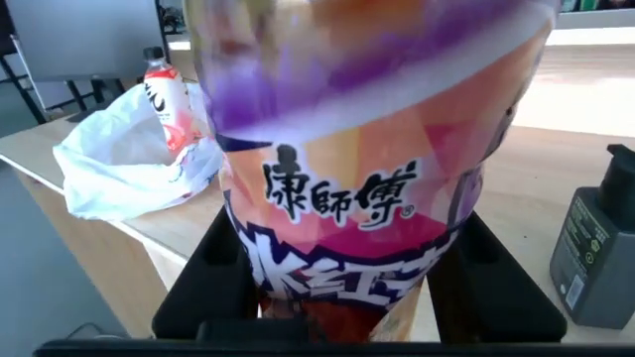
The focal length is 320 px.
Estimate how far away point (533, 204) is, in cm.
39.4
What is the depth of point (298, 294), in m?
0.08
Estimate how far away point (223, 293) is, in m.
0.07
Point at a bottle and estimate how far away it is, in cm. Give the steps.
Position in the image: (166, 89)
Edge pixels: (152, 105), (186, 92)
Apparent size = sqrt((186 - 152)**2 + (105 - 92)**2) = 36 px
Actual size ~ 6.1 cm
Distance from the camera = focal length * actual size / apparent size = 320 * 6.1 / 36 = 54.2 cm
